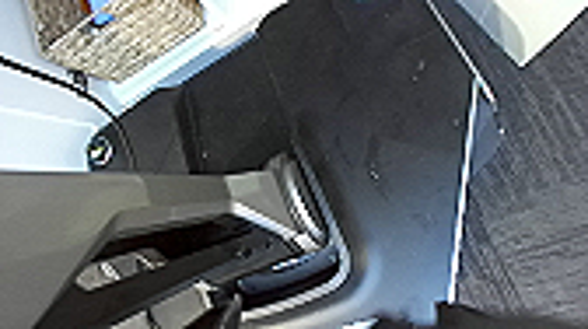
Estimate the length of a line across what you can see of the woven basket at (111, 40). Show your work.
Real size ≈ 31.3 cm
Edge pixels: (40, 40), (180, 40)
Size in the image = 180 - 40 = 140 px
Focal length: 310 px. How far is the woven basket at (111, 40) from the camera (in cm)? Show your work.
Depth = focal length * real size / size in the image = 310 * 31.3 / 140 = 69.3 cm
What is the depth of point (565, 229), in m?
0.55
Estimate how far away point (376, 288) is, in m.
0.37
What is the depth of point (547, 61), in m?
0.57
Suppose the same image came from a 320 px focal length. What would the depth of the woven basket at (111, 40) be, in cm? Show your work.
Depth = focal length * real size / size in the image = 320 * 31.3 / 140 = 71.5 cm
